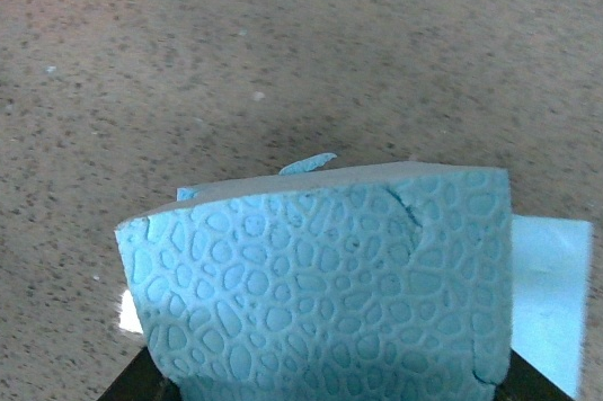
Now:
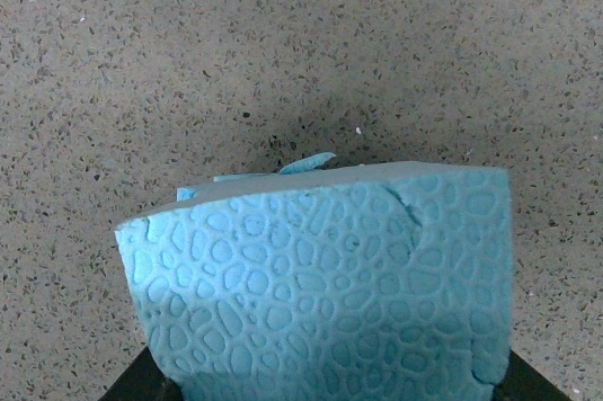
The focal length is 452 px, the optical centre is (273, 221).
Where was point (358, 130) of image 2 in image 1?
hidden
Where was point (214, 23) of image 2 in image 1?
[371, 54]
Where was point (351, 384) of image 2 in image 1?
moved
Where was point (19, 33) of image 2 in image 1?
[180, 39]
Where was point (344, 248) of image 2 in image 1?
moved
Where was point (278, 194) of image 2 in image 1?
moved
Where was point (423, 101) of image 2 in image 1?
[555, 152]
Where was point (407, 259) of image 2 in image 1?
moved
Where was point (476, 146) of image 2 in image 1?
[598, 199]
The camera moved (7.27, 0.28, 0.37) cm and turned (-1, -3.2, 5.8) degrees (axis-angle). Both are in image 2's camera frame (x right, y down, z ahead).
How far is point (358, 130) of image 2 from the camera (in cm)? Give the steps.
Same point in image 1: hidden, so can't triangulate
Estimated depth ≈ 19.5 cm
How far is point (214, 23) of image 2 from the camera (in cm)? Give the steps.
Same point in image 1: (371, 54)
Lens distortion: small
With the camera's turn undone = (371, 54) rotated by (1, 3.2, -5.8) degrees = (380, 32)
Shift in x = 380 - 214 = 166 px
Pixels from centre = 380 - 273 = 107 px
Depth = (focal length × move right - pixels from centre × move ahead) / shift = (452 × 7.27 - 107 × 0.37) / 166 = (3286.04 - 39.59) / 166 = 3246.45 / 166 = 19.6 cm
